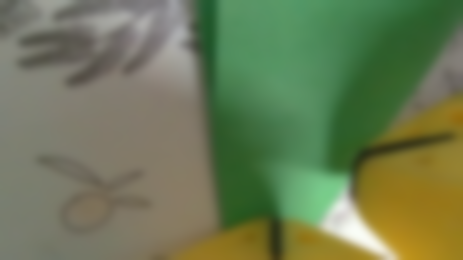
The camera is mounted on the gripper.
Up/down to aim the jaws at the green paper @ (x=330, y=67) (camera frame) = up
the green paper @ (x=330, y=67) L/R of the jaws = right
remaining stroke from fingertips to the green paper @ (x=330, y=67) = 1.1 cm
